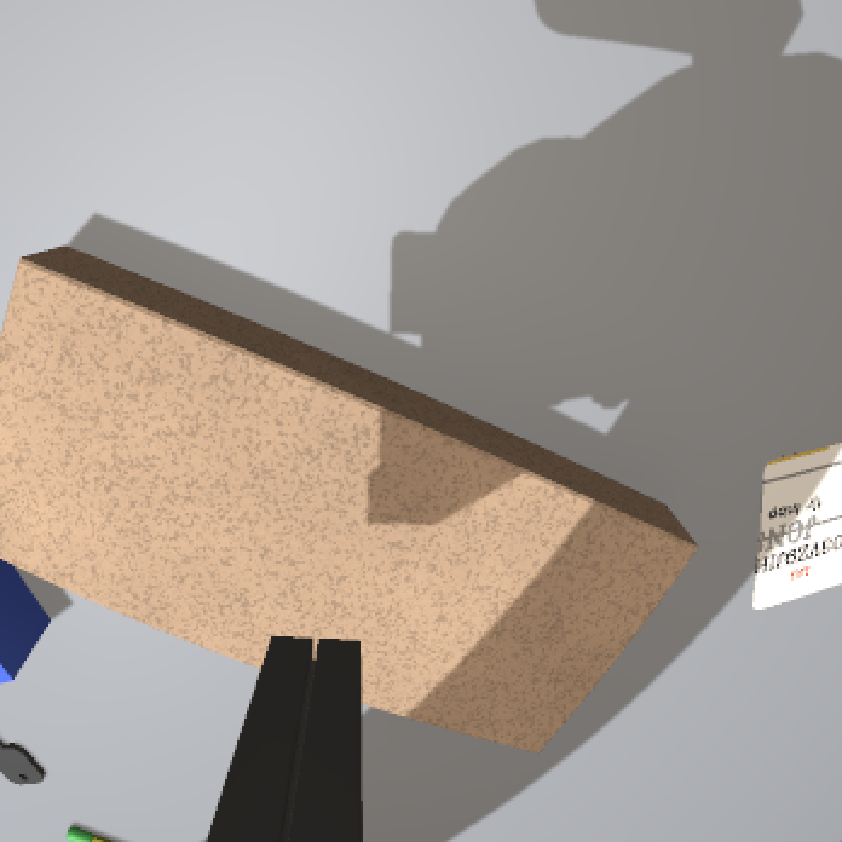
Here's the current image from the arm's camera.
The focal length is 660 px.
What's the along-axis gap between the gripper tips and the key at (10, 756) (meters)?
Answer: 0.061
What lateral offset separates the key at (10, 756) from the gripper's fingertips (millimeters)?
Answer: left by 134
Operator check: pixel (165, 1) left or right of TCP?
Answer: left
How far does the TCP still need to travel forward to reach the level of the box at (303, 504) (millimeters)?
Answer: 41
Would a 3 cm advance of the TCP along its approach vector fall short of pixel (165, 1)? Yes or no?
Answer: Yes.
